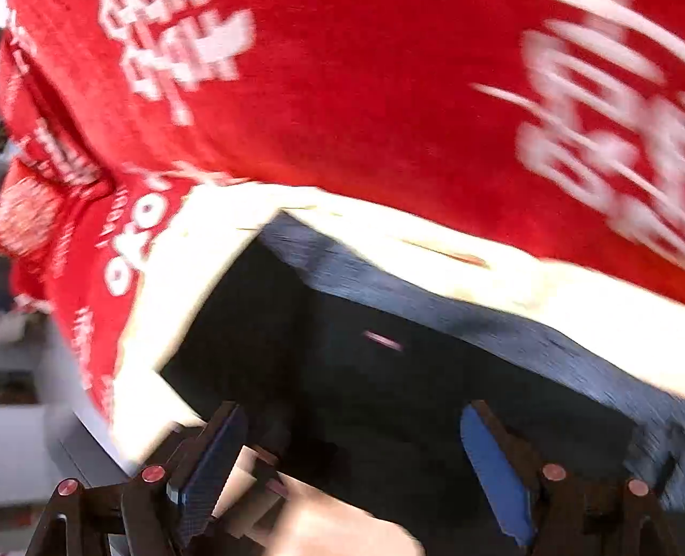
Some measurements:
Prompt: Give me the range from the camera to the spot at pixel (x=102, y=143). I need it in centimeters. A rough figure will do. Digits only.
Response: 43

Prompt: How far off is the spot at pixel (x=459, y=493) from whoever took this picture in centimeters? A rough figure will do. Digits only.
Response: 20

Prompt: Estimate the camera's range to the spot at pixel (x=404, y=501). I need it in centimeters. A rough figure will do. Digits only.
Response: 21

